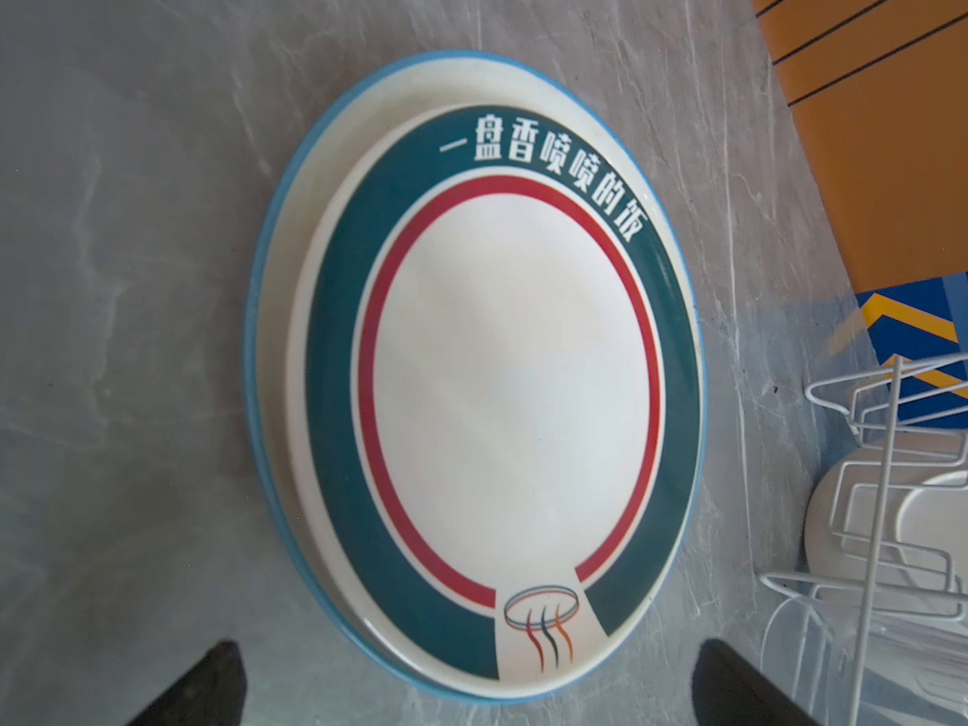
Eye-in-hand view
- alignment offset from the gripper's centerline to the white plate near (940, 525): Right 29 cm, down 10 cm
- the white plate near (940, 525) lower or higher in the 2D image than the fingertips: Higher
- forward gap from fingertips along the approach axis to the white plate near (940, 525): 16 cm
